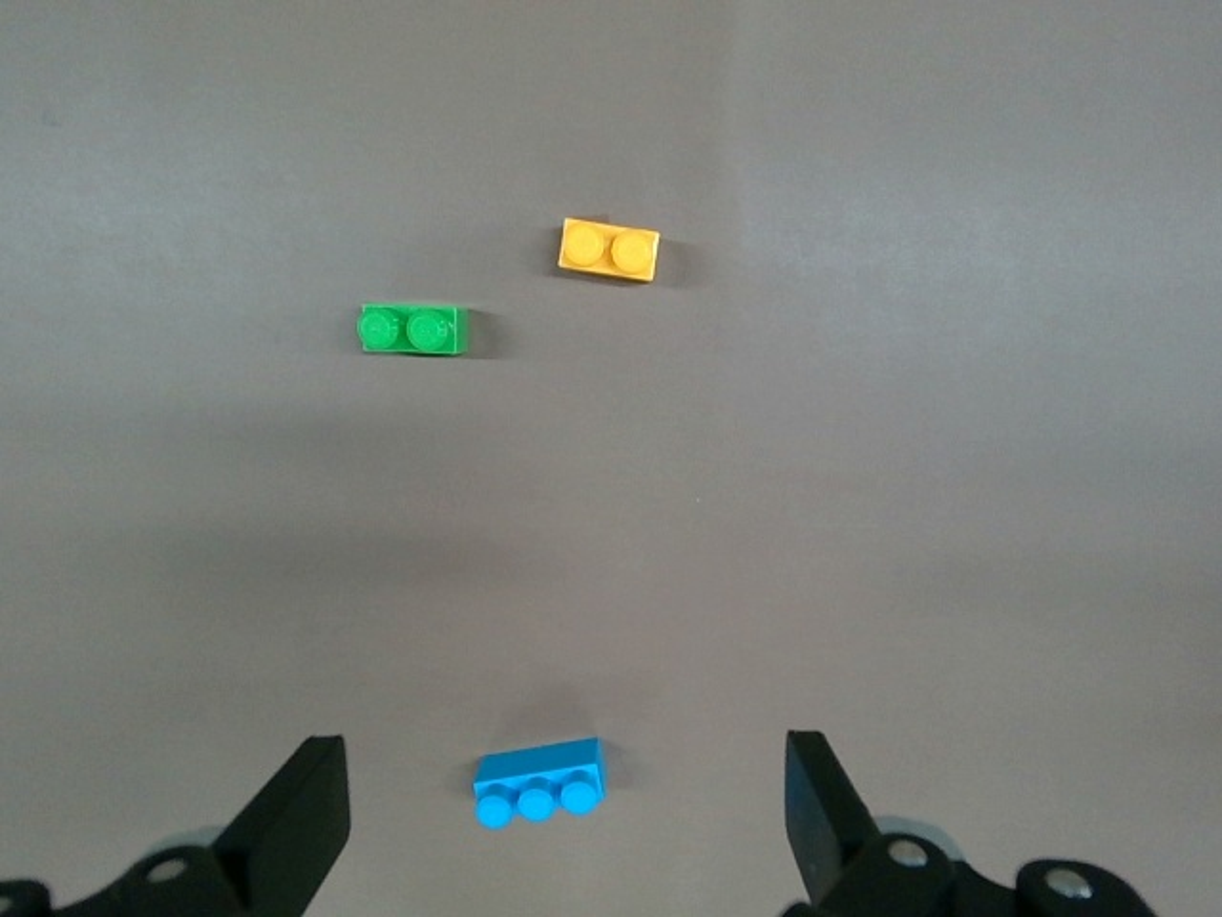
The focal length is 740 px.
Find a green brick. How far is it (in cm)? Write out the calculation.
Location: (388, 325)
Edge pixels: (358, 329), (466, 329)
Span in pixels = 466 - 358 = 108 px
Actual span ~ 6.9 cm
Depth = focal length * actual span / span in pixels = 740 * 6.9 / 108 = 47.3 cm
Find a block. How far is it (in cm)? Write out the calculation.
Location: (527, 782)
Edge pixels: (476, 794), (604, 773)
Span in pixels = sqrt((604 - 476)**2 + (794 - 773)**2) = 130 px
Actual span ~ 9.8 cm
Depth = focal length * actual span / span in pixels = 740 * 9.8 / 130 = 55.8 cm
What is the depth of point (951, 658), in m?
0.57
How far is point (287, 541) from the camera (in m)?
0.55
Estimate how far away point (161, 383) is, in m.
0.53
